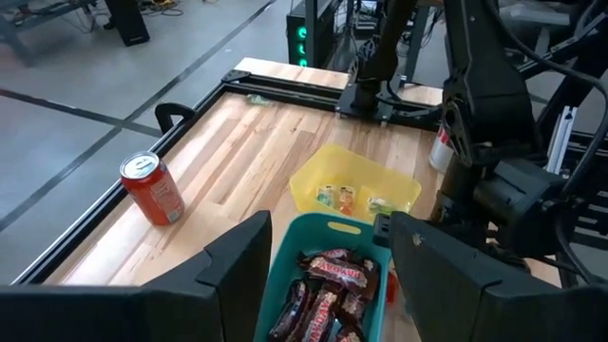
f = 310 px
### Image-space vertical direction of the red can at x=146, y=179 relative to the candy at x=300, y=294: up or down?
up

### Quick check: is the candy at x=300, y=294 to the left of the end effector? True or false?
True.

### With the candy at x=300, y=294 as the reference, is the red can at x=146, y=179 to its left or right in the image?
left

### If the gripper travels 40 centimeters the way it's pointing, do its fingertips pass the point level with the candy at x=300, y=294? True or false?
True.

